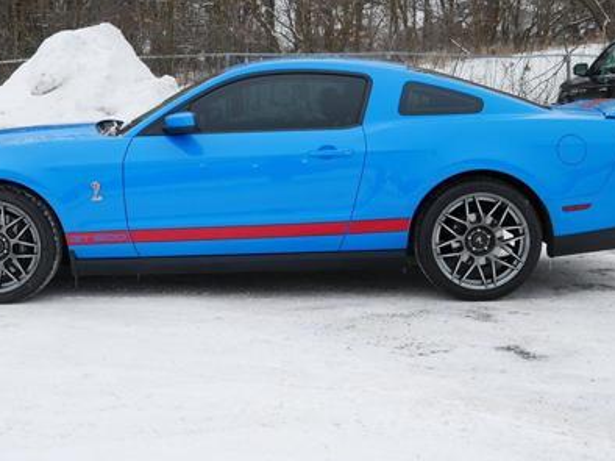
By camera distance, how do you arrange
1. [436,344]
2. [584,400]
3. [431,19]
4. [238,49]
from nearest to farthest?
[584,400] < [436,344] < [238,49] < [431,19]

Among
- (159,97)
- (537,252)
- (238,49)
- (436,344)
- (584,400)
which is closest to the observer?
(584,400)

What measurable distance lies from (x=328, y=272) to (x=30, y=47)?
2168cm

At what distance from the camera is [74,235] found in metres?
5.55

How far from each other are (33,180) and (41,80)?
10.9 meters

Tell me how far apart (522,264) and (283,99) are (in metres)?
1.71

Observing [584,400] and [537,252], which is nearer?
[584,400]

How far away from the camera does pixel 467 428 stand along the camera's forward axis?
3754 millimetres

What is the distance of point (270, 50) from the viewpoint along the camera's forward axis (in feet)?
81.2

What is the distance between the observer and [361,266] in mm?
5736

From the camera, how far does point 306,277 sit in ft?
20.8

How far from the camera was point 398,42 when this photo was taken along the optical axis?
27.6 metres

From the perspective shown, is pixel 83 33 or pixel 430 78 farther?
pixel 83 33

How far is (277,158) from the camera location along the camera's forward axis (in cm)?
557

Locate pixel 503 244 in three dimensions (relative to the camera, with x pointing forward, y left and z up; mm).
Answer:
(5714, -1151, -80)

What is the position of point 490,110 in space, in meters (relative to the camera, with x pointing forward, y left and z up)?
(5.81, -1.10, 0.73)

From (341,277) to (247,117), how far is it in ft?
4.28

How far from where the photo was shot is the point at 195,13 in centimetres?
2583

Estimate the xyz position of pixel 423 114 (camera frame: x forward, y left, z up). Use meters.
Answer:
(5.76, -0.70, 0.69)

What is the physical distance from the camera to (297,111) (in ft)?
18.8

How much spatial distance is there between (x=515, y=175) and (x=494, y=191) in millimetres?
157

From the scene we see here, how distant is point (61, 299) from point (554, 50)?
708 inches

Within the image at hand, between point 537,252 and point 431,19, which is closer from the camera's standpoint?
point 537,252
